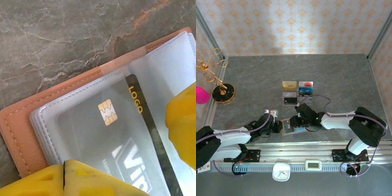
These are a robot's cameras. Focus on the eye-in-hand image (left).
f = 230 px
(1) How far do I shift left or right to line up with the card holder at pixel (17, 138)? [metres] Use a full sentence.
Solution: The side offset from the fingertips to the card holder at pixel (17, 138) works out to 0.021 metres left.
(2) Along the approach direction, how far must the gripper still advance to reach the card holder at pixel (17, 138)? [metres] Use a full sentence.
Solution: The approach depth from the fingertips to the card holder at pixel (17, 138) is about 0.007 metres.
